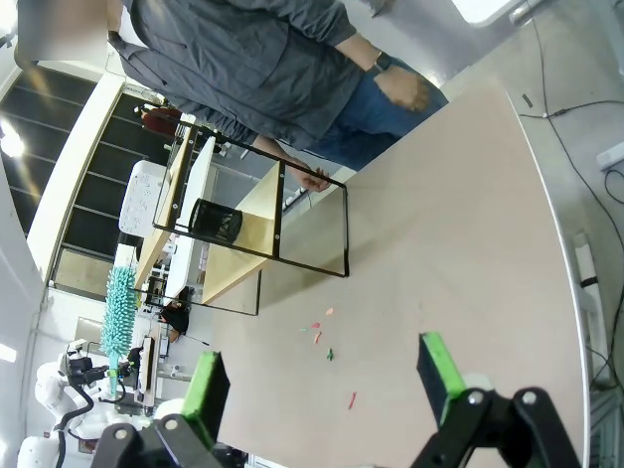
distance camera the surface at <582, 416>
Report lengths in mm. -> 254 millimetres
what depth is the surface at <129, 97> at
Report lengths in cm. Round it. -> 570 centimetres
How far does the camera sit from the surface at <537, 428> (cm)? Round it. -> 7 centimetres
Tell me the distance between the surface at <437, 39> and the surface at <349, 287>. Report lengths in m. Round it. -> 1.96 metres
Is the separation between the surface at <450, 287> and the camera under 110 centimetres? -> yes
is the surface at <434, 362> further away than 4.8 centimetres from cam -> yes
